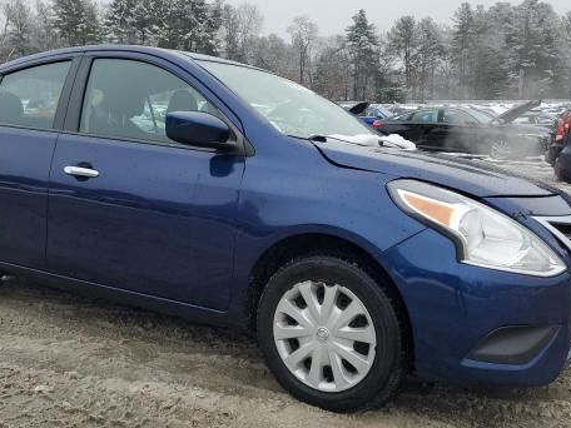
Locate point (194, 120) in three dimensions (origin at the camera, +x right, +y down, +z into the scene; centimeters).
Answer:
(-41, -42, 264)

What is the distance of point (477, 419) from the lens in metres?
2.60

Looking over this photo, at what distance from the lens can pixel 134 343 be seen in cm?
322

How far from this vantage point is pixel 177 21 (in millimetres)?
51592

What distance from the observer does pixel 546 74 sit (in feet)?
235

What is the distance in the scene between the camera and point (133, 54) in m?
3.22

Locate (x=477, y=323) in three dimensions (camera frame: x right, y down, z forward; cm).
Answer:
(73, 41, 229)

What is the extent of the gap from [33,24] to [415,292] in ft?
217

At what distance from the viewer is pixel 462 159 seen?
10.5ft

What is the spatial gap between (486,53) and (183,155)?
78.4 m

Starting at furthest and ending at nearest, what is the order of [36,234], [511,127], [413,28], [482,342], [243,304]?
[413,28] → [511,127] → [36,234] → [243,304] → [482,342]

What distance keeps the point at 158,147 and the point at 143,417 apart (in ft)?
4.23

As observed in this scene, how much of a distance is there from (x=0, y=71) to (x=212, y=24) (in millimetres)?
51765

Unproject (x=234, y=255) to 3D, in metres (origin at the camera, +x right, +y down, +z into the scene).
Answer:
(-0.23, 0.19, 2.68)

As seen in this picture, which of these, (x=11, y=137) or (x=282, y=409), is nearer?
(x=282, y=409)

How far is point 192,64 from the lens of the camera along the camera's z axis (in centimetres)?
308

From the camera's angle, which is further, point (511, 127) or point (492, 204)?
point (511, 127)

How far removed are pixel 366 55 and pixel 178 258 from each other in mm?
63062

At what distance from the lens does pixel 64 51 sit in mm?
3460

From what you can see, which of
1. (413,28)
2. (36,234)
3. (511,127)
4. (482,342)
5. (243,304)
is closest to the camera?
(482,342)

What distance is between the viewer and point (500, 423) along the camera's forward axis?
101 inches

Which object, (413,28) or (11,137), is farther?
(413,28)

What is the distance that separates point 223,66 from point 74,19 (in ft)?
184
